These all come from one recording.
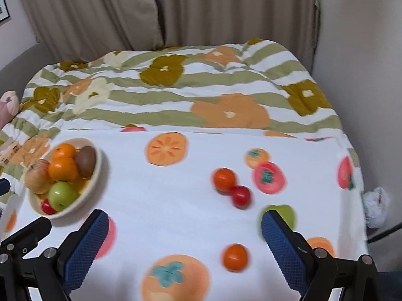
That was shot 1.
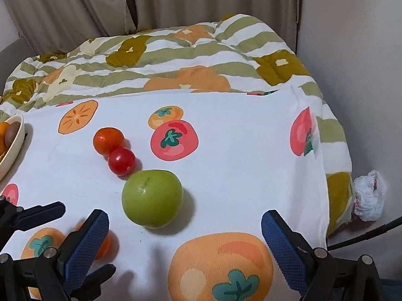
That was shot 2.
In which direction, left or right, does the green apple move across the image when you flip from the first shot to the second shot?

right

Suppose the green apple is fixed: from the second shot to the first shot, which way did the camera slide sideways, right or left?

right

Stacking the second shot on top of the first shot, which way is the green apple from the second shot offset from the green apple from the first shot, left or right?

right

